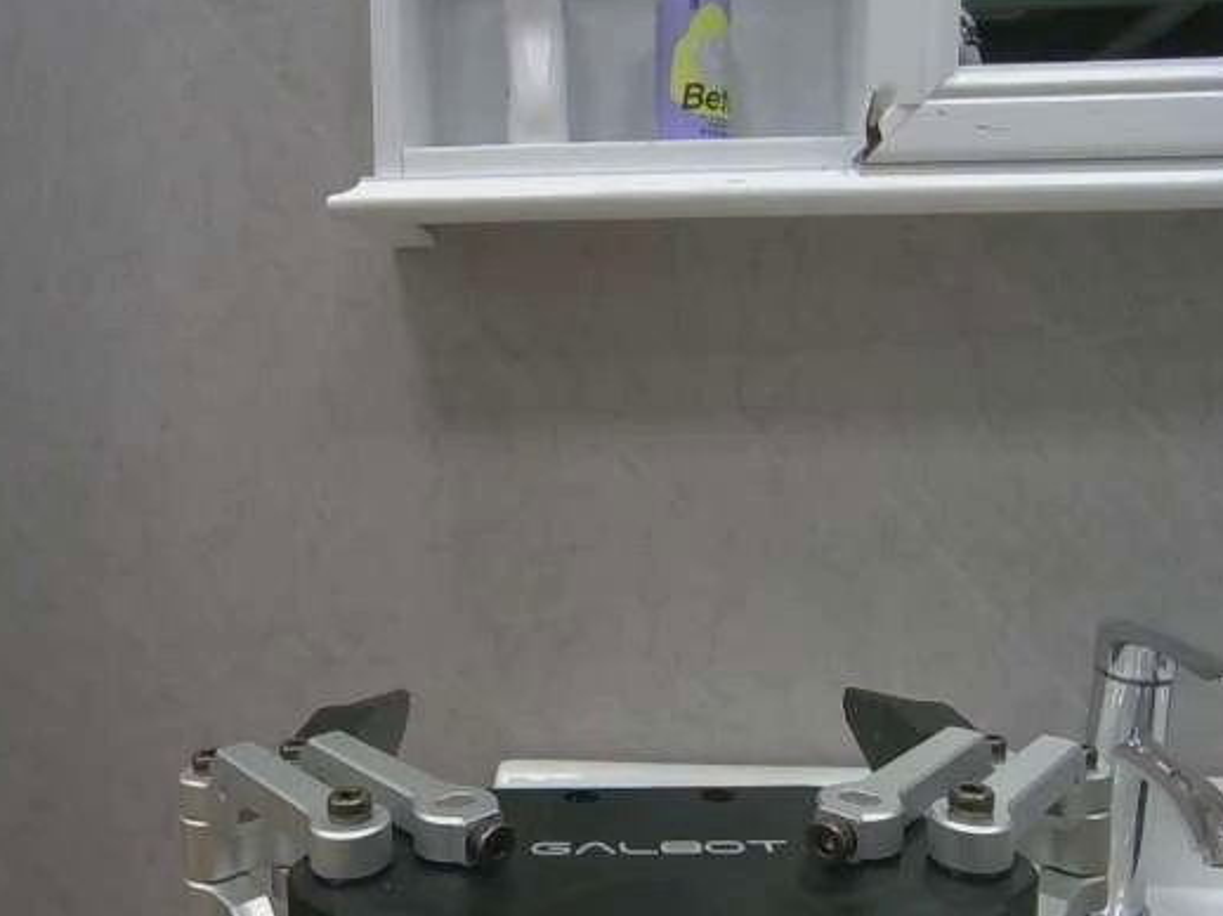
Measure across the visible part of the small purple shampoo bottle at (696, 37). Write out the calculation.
Physical size ≈ 4.1 cm
Endpoints: (657, 37), (728, 37)
Size in the image = 728 - 657 = 71 px
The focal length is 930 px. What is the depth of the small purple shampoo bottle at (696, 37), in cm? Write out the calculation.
Depth = focal length * physical size / size in the image = 930 * 4.1 / 71 = 53.7 cm
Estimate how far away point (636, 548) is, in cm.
64.3
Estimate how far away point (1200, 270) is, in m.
0.587
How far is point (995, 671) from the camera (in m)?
0.632
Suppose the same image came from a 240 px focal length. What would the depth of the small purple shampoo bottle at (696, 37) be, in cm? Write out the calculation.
Depth = focal length * physical size / size in the image = 240 * 4.1 / 71 = 13.9 cm
